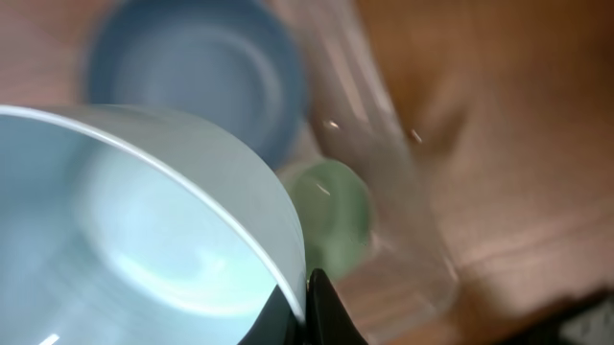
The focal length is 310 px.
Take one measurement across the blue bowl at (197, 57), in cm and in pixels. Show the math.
True size ~ 19.7 cm
Edges: (102, 26), (306, 99)
Size in pixels = sqrt((306 - 102)**2 + (99 - 26)**2) = 217 px
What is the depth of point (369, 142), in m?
0.389
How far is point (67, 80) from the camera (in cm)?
34.1
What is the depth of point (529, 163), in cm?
42.2
